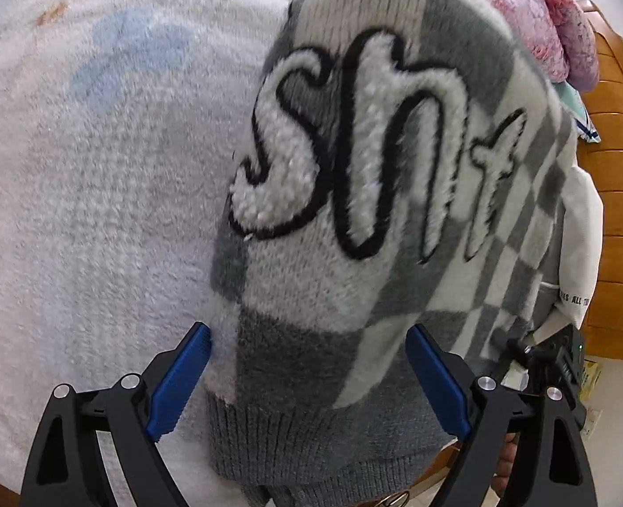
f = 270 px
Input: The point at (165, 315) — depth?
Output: Along the camera's viewing axis, the point at (165, 315) is 13.3 centimeters out.
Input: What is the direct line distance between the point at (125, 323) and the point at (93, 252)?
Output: The point at (125, 323) and the point at (93, 252) are 4.4 centimeters apart.
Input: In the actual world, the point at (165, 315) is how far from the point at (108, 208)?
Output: The 3D distance between the point at (165, 315) and the point at (108, 208) comes to 6.8 centimeters.
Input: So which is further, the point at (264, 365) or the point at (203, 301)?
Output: Of the point at (264, 365) and the point at (203, 301), the more distant from the viewpoint is the point at (203, 301).
